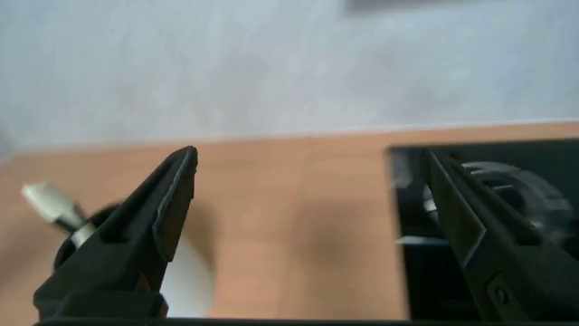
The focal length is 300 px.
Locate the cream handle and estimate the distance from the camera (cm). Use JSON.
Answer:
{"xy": [50, 201], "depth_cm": 32.7}

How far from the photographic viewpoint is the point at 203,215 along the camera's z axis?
2.380 ft

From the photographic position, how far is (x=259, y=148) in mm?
854

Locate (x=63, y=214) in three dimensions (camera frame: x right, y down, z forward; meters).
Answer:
(-0.258, 0.059, 0.340)

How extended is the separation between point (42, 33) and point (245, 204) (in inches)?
27.99

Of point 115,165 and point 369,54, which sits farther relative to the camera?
point 115,165

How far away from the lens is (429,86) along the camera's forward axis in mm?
724

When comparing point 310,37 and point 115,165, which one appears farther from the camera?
point 115,165

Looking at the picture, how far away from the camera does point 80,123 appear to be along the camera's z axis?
97.6 cm

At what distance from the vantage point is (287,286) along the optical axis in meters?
0.548

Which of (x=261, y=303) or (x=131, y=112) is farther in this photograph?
(x=131, y=112)

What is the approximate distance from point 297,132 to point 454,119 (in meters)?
0.423

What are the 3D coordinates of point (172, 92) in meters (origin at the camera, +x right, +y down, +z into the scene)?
(-0.328, -0.199, 0.842)

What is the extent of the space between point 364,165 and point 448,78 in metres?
0.287

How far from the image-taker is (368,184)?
0.707 meters

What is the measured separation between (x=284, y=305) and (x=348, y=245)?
16.9cm

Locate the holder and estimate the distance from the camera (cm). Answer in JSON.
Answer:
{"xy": [176, 271], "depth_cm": 43.1}

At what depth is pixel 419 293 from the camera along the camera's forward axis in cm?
49.7

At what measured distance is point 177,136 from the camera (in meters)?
0.951
